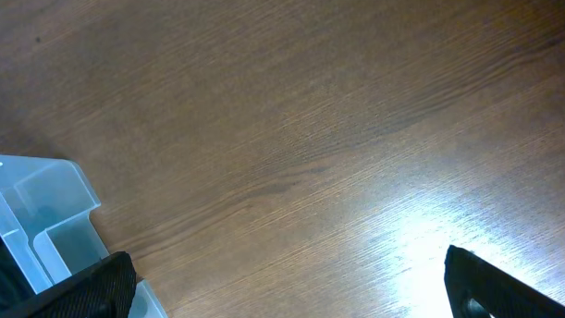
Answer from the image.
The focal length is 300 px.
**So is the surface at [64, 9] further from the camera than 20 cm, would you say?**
Yes

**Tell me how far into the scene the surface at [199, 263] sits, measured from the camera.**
35.3 cm

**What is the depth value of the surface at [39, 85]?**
34.5 cm

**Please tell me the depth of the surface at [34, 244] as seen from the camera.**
23.7 cm

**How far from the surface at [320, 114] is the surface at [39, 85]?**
33.3 cm

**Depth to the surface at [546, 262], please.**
35.6 cm

